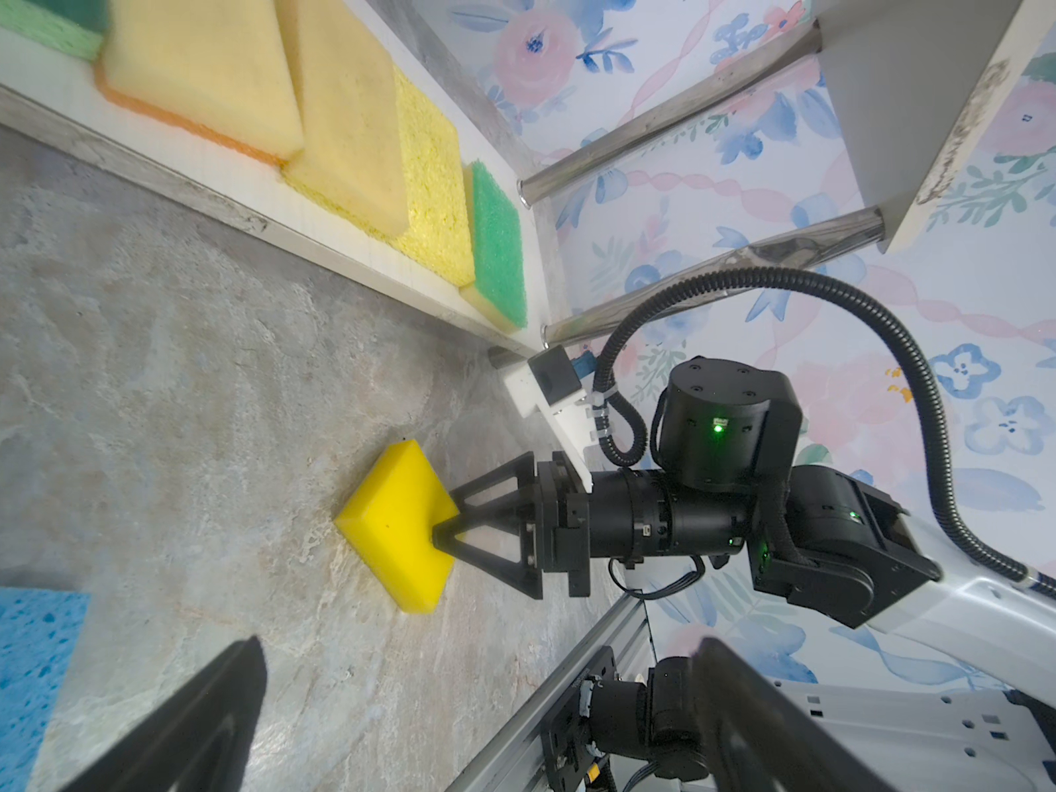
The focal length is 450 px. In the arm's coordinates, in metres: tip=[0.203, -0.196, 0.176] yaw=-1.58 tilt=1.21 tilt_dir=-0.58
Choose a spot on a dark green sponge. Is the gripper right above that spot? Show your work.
Dark green sponge: at (497, 291)
Spot straight below the gripper: (131, 655)
Offset right in the image ≈ 0.148 m
Offset up in the image ≈ 0.228 m
Image right, in the arm's axes = (cos(yaw), sin(yaw)) = (cos(-1.58), sin(-1.58)) = (-0.009, -1.000)
Image up, in the arm's axes = (-sin(yaw), cos(yaw)) = (1.000, -0.009)
Move = offset right × image right + offset up × image up = 0.148 × (-0.009, -1.000) + 0.228 × (1.000, -0.009) = (0.227, -0.150) m
Target = tip + move = (0.203, -0.196) + (0.227, -0.150) = (0.430, -0.346) m
Length of the move = √(0.227² + (-0.150)²) = 0.272 m
Lined up (within 0.02 m)? 0.272 ≥ 0.02, so no
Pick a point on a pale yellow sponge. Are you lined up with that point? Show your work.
Pale yellow sponge: at (193, 64)
Spot straight below the gripper: (131, 655)
Offset right in the image ≈ -0.066 m, after correcting for the viewing angle (in raw pixels, the point is right of the landing spot)
Offset up in the image ≈ 0.185 m
Image right, in the arm's axes = (cos(yaw), sin(yaw)) = (cos(-1.58), sin(-1.58)) = (-0.009, -1.000)
Image up, in the arm's axes = (-sin(yaw), cos(yaw)) = (1.000, -0.009)
Move = offset right × image right + offset up × image up = -0.066 × (-0.009, -1.000) + 0.185 × (1.000, -0.009) = (0.186, 0.064) m
Target = tip + move = (0.203, -0.196) + (0.186, 0.064) = (0.389, -0.132) m
Length of the move = √(0.186² + 0.064²) = 0.197 m
Lined up (within 0.02 m)? 0.197 ≥ 0.02, so no
